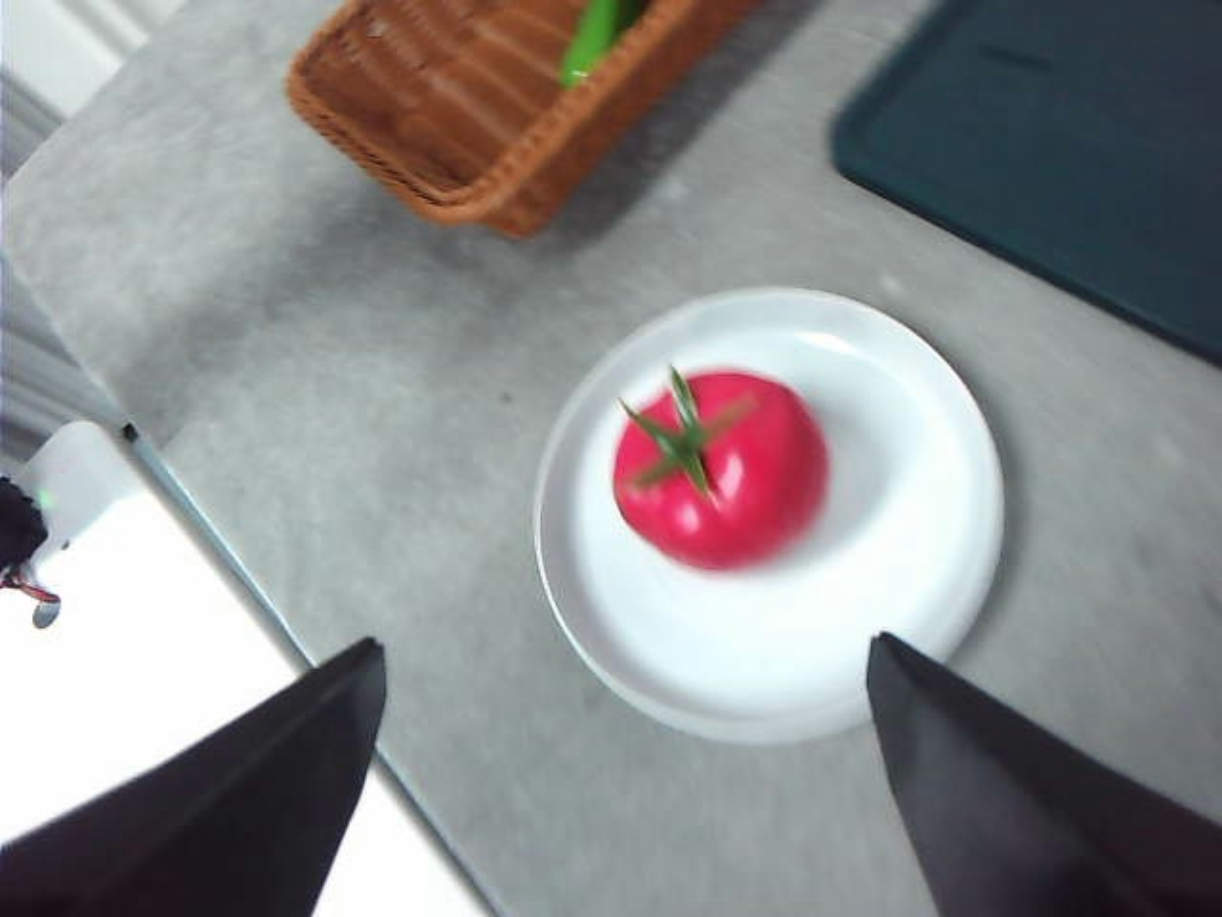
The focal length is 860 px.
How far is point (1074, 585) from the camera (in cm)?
30.8
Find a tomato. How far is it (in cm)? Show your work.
Position in the image: (722, 457)
Edge pixels: (613, 469), (827, 469)
Size in pixels = 827 - 613 = 214 px
Actual size ~ 7.8 cm
Depth = focal length * actual size / size in pixels = 860 * 7.8 / 214 = 31.3 cm
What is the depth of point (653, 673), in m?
0.34
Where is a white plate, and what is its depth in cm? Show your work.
Position in the image: (753, 654)
Edge pixels: (581, 656), (951, 370)
Size in pixels = sqrt((951 - 581)**2 + (656 - 370)**2) = 468 px
Actual size ~ 18.3 cm
Depth = focal length * actual size / size in pixels = 860 * 18.3 / 468 = 33.6 cm
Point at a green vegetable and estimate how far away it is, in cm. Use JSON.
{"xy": [596, 33], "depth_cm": 43.7}
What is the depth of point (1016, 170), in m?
0.37
